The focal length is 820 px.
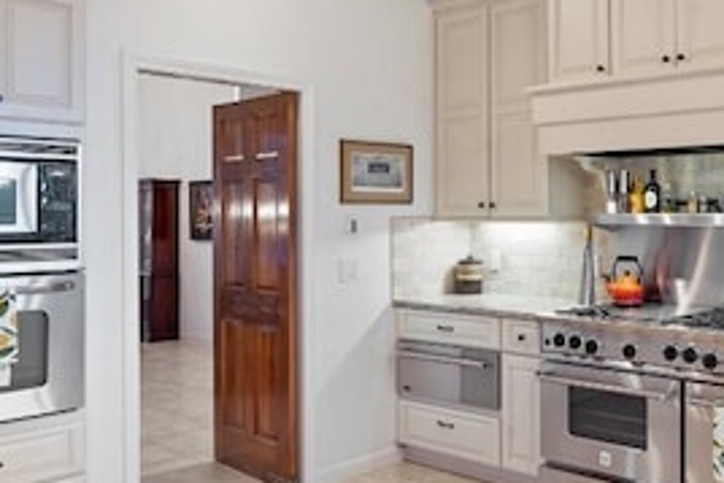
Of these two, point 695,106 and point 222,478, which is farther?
point 222,478

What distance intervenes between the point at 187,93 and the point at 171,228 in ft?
5.36

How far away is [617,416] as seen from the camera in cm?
360

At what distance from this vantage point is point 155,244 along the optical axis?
10.4 meters

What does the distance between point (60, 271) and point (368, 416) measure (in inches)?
74.8

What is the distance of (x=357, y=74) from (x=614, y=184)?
1.59 meters

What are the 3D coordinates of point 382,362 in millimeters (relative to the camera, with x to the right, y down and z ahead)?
(149, 714, 4869)

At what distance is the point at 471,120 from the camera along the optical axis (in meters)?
4.83

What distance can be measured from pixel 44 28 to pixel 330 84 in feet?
4.88

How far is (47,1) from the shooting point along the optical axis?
363 cm

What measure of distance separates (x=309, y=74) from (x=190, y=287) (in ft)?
20.0

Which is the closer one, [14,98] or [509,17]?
[14,98]

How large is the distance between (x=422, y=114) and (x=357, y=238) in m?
0.90

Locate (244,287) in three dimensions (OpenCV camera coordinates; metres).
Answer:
(-0.63, 0.27, 5.00)

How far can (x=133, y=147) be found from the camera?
393 cm

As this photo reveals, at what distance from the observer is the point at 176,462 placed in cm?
529

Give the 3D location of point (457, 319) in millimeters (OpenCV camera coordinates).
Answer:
(549, 435, 4509)

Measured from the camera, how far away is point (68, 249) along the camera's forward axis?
3673 mm

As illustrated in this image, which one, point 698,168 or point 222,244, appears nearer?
point 698,168

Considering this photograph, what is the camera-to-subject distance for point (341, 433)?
4.67 m

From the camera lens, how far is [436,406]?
464 centimetres
